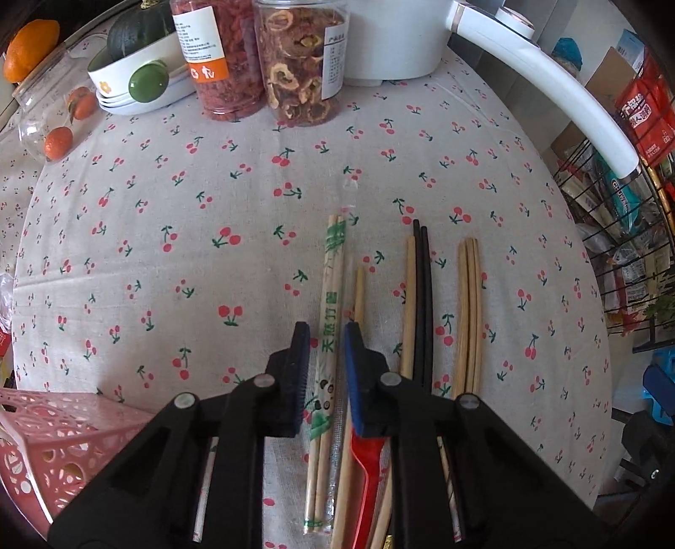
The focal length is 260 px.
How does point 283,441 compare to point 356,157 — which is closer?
point 283,441

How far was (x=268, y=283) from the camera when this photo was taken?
5.35 inches

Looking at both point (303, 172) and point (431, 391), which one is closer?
point (431, 391)

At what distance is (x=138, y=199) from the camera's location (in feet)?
0.484

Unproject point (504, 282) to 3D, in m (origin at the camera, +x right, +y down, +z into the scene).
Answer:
(0.118, 0.011, 0.142)

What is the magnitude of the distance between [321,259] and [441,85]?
0.232 meters

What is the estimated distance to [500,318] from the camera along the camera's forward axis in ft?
0.441

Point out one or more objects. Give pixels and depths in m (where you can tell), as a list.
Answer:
- bare chopstick [359, 292]: 0.136 m
- cherry-print tablecloth [210, 202]: 0.149 m
- pink openwork basket [51, 444]
- red spoon [365, 469]: 0.098 m

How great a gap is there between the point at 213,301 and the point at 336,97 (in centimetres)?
16.0

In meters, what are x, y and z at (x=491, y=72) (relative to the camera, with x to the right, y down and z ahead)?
(0.499, -0.583, 0.495)

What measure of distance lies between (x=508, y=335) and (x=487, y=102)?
0.246m

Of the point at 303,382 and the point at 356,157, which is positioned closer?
the point at 303,382

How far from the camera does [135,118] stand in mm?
176

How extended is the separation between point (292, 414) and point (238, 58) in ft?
0.639

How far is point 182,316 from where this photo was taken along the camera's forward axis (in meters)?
0.127

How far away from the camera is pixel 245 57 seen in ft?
0.411

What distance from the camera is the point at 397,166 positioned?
0.165 m

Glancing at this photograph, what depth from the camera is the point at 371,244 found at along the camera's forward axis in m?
0.146
